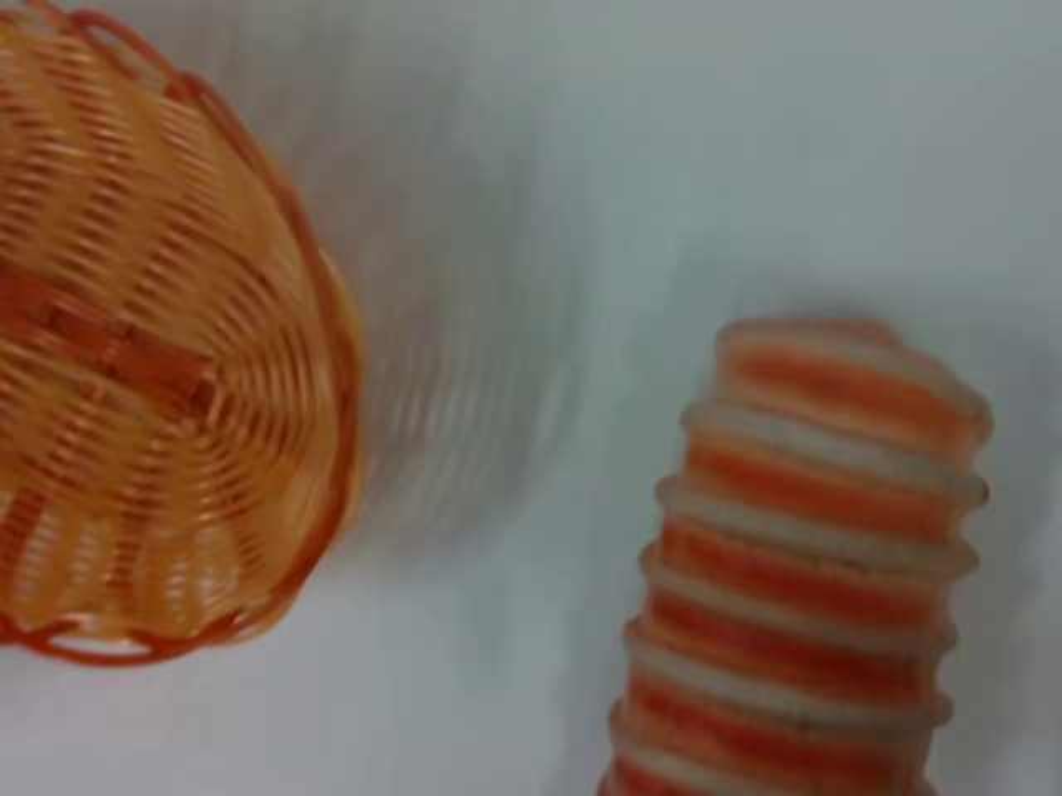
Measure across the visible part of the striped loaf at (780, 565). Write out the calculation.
Physical size ≈ 5.5 cm
Opposite edges: (653, 544), (947, 594)
Size in pixels = √((947 − 653)² + (594 − 544)²) = 298 px
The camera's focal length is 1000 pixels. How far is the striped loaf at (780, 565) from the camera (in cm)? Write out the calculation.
Depth = focal length × physical size / size in pixels = 1000 × 5.5 / 298 = 18.5 cm
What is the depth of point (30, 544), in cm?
23.5
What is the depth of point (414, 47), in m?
0.245
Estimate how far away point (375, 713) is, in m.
0.241
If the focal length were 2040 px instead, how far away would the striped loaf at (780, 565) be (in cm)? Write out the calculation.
Depth = focal length × physical size / size in pixels = 2040 × 5.5 / 298 = 37.7 cm
